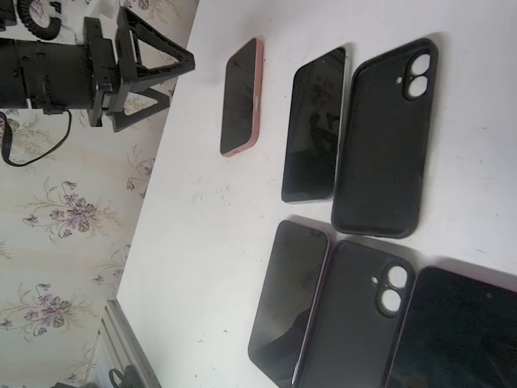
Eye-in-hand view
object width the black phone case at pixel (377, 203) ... 74 millimetres.
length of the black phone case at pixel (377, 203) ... 154 millimetres.
